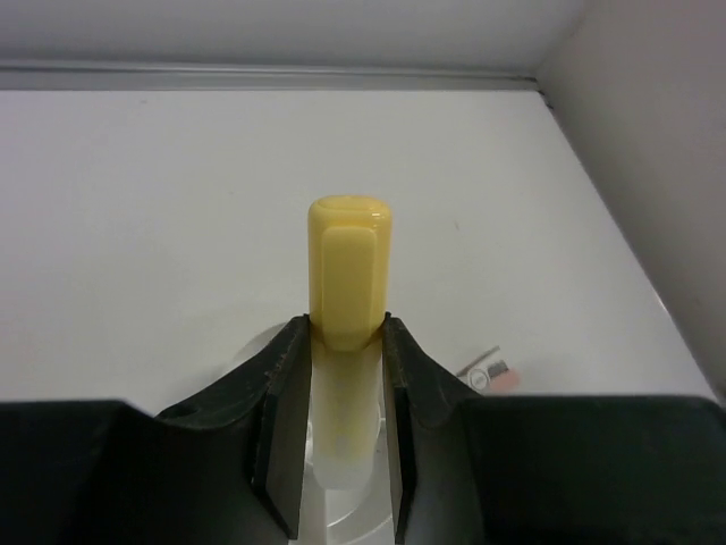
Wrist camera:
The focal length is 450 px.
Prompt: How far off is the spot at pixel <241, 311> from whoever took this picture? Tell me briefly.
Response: Depth: 400 mm.

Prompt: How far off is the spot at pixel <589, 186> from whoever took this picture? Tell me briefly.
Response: Depth: 655 mm.

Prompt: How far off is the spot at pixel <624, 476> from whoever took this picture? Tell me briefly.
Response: Depth: 30 mm.

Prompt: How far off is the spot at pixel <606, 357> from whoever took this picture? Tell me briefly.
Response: Depth: 527 mm.

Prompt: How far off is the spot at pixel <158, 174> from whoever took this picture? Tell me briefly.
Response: Depth: 429 mm.

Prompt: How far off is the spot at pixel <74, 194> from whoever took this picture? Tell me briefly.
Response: Depth: 393 mm.

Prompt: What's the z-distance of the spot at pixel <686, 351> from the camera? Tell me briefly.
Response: Roughly 579 mm.

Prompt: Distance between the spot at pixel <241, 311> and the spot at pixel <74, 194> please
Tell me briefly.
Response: About 182 mm, straight-line.

